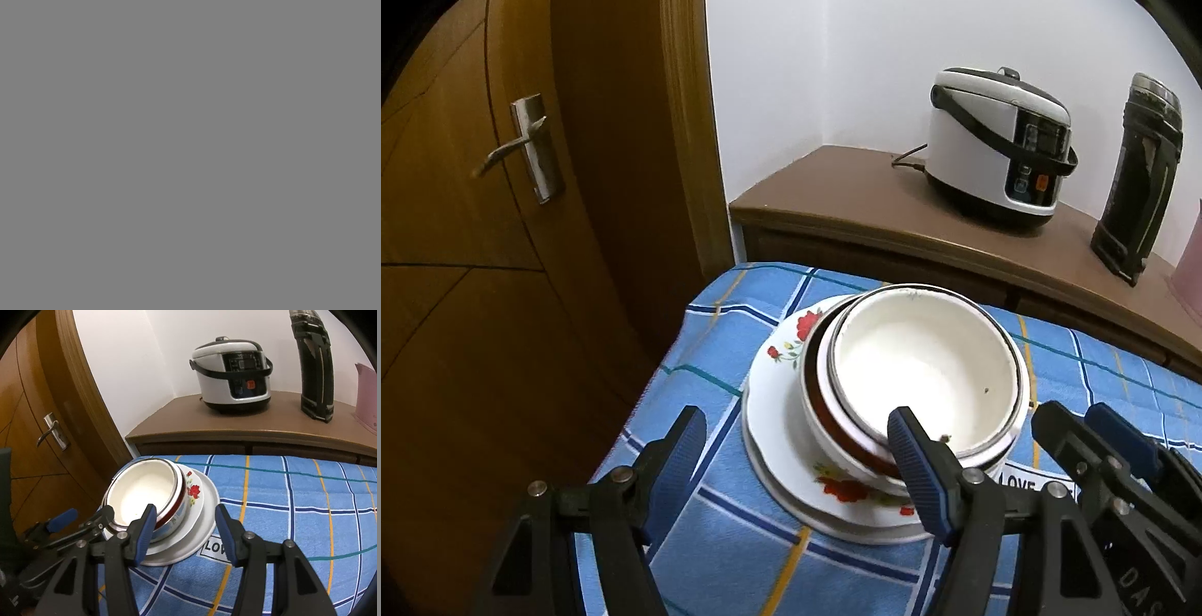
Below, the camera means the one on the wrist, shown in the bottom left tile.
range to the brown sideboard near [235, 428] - 29.4 cm.
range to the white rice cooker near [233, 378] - 26.6 cm.
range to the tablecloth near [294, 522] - 15.5 cm.
